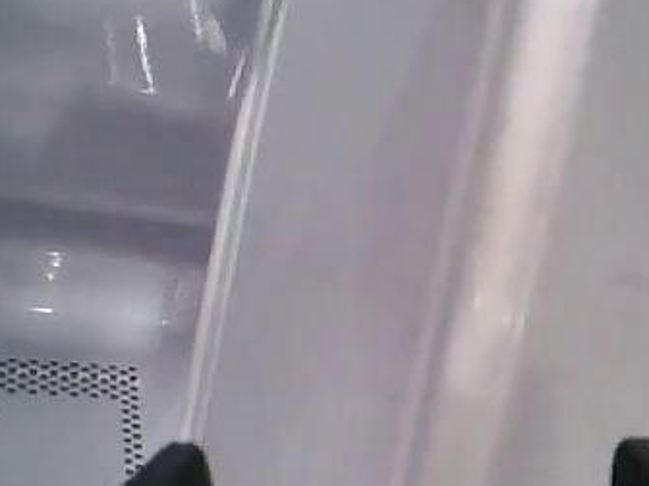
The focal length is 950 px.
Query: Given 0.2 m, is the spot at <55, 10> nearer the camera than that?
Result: Nope.
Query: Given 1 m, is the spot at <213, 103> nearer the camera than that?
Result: Yep.
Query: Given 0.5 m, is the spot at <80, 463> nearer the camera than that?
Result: Yep.
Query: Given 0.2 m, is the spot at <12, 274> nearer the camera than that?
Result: Nope.
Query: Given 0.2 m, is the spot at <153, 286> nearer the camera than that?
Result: Nope.
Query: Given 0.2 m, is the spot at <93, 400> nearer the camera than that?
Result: Nope.
